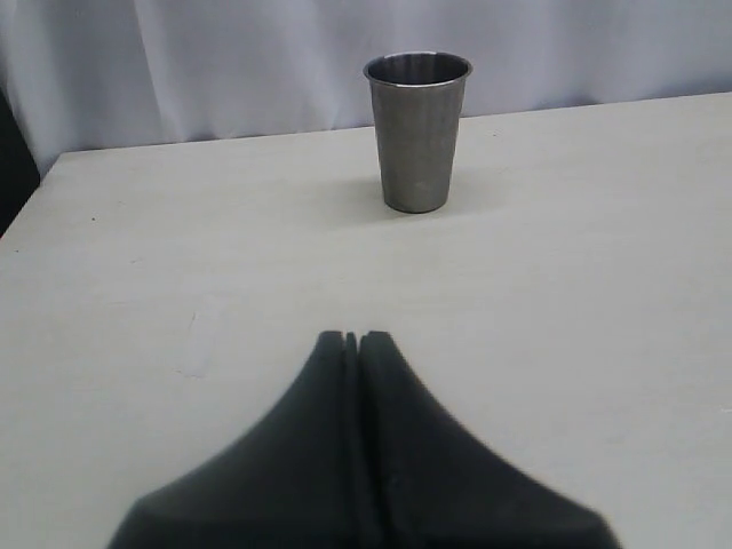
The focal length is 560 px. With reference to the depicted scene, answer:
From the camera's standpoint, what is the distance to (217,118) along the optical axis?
65.4 cm

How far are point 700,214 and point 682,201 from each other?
2.2cm

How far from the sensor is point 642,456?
11.62 inches

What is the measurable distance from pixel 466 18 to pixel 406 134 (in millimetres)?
252

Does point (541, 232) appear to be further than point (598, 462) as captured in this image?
Yes

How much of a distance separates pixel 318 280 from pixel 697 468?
265mm

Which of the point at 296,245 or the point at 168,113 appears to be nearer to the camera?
the point at 296,245

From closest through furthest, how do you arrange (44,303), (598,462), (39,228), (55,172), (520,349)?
(598,462), (520,349), (44,303), (39,228), (55,172)

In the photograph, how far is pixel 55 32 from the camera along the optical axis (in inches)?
22.94

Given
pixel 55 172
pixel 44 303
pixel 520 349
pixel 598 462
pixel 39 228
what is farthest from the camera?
pixel 55 172

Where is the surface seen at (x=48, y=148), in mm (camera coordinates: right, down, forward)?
(-359, -115, 647)

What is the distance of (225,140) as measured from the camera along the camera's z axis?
0.668 m

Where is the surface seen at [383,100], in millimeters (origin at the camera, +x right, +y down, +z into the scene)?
(16, -119, 449)

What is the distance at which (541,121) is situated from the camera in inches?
25.80

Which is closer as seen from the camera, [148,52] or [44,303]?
[44,303]

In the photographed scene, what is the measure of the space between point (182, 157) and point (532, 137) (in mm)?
391

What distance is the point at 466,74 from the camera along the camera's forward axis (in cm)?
44.6

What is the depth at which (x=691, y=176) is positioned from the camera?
20.88 inches

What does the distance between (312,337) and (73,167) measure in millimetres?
410

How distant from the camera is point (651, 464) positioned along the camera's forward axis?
29.1cm

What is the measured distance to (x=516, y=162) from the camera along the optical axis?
1.894 ft

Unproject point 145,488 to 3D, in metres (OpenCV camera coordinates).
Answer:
(-0.114, 0.126, 0.298)

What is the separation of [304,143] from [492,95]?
237mm
